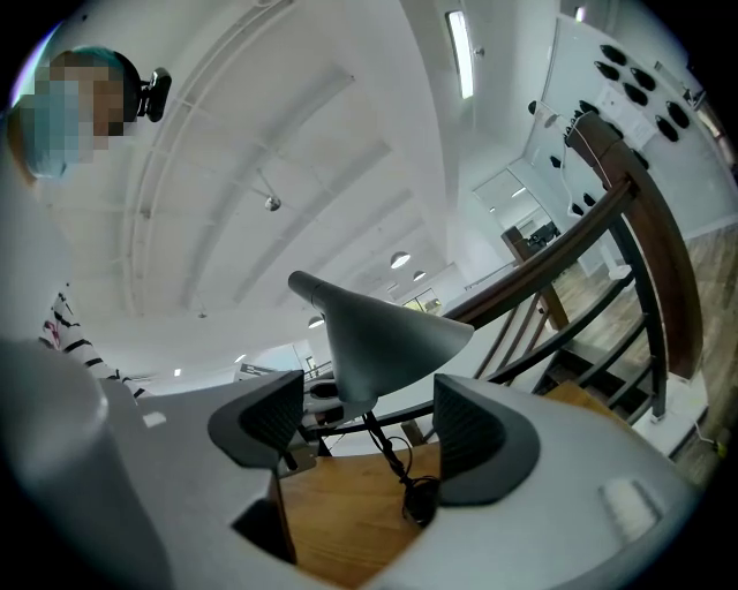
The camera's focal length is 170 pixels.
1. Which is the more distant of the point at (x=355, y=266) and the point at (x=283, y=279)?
The point at (x=355, y=266) is the farther one.
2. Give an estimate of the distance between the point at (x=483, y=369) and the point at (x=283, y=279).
It comes to 4.8 m.
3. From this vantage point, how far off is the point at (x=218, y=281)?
It's about 3.3 m away.
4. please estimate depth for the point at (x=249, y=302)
Depth: 4.6 m.
